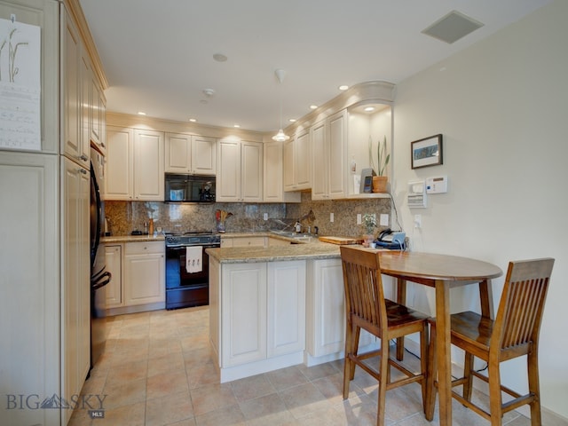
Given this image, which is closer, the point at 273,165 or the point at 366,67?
the point at 366,67

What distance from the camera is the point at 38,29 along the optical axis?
138 centimetres

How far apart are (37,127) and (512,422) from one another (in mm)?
3148

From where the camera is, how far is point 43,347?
1403 millimetres

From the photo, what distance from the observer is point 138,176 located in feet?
12.3

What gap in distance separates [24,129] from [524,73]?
2.90m

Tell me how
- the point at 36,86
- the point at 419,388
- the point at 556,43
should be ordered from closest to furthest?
the point at 36,86 → the point at 556,43 → the point at 419,388

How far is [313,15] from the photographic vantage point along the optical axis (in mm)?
1772

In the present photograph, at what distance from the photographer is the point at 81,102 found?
71.9 inches

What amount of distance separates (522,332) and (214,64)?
9.27 feet

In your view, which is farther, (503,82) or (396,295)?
(396,295)

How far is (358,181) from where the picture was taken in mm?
2988

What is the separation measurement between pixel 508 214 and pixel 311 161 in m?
2.22

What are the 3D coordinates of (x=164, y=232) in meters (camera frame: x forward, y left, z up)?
(4.07, 1.77, -0.30)

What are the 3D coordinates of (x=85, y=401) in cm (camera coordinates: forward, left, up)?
(188, 135, -129)

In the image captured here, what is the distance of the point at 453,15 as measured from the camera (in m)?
1.77

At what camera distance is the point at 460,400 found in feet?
4.94

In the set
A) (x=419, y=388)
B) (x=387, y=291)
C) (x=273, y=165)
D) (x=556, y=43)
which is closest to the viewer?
(x=556, y=43)

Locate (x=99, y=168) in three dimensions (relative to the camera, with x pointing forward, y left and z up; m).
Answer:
(2.43, 1.63, 0.40)

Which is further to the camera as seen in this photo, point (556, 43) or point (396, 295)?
point (396, 295)

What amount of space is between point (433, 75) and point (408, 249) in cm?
155

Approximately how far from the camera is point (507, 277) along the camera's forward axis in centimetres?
132

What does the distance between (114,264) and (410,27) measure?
379 centimetres
